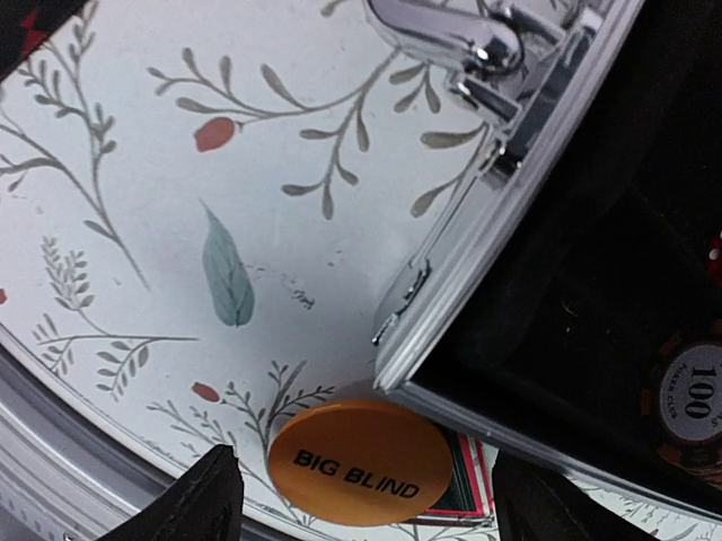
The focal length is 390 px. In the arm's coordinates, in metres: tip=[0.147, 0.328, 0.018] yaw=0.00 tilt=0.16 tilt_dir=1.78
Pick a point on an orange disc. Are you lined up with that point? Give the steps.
Orange disc: at (357, 462)
Where the gripper would land: (367, 464)
Gap right in the picture: about -0.003 m
Gap up in the picture: about 0.004 m
Picture right, in the arm's axes = (cos(yaw), sin(yaw)) = (cos(0.00), sin(0.00)) = (1.000, 0.000)
Picture up, in the arm's axes = (-sin(yaw), cos(yaw)) = (0.000, 1.000)
Move = gap right * picture right + gap up * picture up = -0.003 * (1.000, 0.000) + 0.004 * (0.000, 1.000) = (-0.003, 0.004) m
Goal = tip + move = (0.147, 0.328) + (-0.003, 0.004) = (0.144, 0.332) m
Distance to move = sqrt((-0.003)^2 + 0.004^2) = 0.005 m
Lined up (within 0.02 m)? 0.005 < 0.02, so yes
